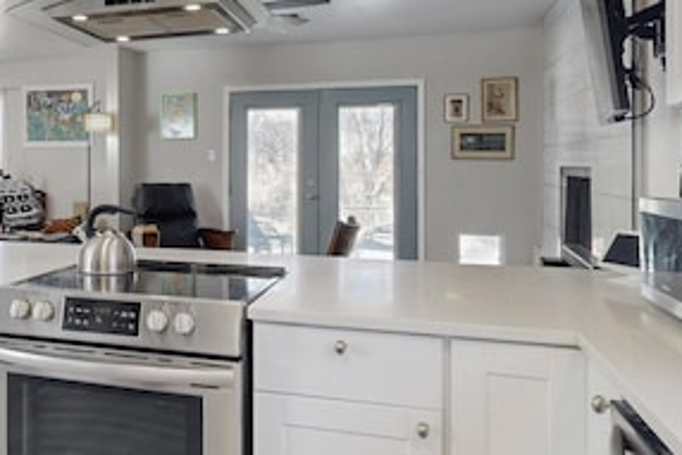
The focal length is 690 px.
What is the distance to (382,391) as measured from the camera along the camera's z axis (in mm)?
1688

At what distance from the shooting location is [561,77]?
16.3 feet

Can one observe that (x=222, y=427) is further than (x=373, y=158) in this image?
No

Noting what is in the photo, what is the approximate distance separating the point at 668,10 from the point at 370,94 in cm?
449

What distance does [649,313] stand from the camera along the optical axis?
1.88m

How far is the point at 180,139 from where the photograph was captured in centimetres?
672

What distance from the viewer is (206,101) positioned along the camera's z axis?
21.7 ft

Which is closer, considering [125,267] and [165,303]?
[165,303]

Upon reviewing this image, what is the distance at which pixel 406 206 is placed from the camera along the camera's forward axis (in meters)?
6.46

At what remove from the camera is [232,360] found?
167 cm

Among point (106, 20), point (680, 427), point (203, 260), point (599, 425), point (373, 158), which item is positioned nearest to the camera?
point (680, 427)

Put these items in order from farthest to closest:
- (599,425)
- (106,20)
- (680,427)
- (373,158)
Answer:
(373,158)
(106,20)
(599,425)
(680,427)

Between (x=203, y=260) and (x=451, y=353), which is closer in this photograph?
(x=451, y=353)

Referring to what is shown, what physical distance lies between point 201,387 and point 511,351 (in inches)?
27.6

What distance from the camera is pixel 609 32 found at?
2589mm

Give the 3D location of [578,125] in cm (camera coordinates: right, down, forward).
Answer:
(134, -63, 448)

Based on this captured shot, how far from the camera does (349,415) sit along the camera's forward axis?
1.70 m

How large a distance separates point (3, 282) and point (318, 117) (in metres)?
4.83

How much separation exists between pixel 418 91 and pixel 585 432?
4973mm

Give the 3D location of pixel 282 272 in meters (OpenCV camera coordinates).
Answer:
(-0.20, 0.14, 2.21)

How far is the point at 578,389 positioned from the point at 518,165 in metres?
4.84

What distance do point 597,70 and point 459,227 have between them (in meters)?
3.69

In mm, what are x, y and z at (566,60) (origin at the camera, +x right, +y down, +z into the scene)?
(1361, -1075, 4718)
